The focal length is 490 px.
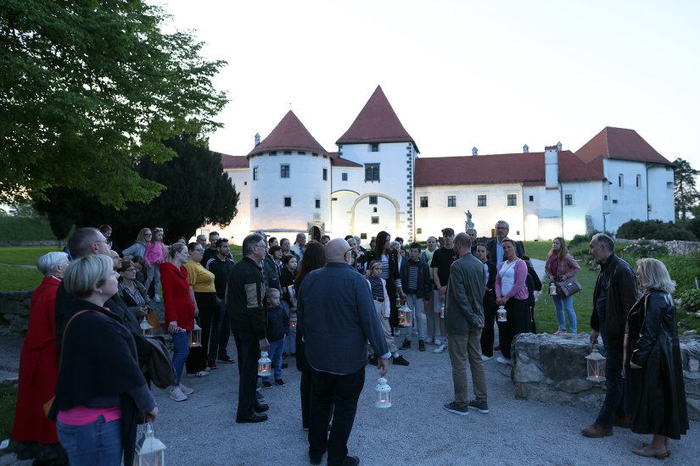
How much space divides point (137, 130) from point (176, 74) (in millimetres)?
1394

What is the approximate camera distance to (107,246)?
157 inches

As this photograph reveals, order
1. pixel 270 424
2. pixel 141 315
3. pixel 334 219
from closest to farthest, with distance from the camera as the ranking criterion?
1. pixel 270 424
2. pixel 141 315
3. pixel 334 219

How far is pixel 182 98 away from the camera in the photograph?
10.2 metres

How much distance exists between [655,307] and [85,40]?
8.97m

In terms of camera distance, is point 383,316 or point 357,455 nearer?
point 357,455

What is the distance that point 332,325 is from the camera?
402 cm

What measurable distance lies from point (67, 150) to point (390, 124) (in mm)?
37880

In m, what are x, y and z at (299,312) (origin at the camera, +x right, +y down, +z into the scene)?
(-0.45, 0.70, 4.37)

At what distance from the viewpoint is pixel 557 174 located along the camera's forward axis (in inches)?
1828

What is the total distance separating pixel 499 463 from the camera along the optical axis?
13.8ft

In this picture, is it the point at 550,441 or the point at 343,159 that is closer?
the point at 550,441

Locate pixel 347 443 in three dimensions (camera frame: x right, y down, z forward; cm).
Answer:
(-2, 196, 456)

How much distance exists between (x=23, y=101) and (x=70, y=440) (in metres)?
6.85

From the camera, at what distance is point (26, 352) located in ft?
12.4

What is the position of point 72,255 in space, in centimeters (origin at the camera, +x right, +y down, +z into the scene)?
(-223, 18, 394)

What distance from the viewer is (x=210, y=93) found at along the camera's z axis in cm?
1156

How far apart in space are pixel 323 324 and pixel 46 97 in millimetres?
6448

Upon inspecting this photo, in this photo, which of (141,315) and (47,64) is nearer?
(141,315)

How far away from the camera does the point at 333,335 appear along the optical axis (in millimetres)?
4000

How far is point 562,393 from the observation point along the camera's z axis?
5641 mm

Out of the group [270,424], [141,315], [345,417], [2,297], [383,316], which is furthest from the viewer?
[2,297]

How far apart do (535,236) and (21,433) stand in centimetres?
4741
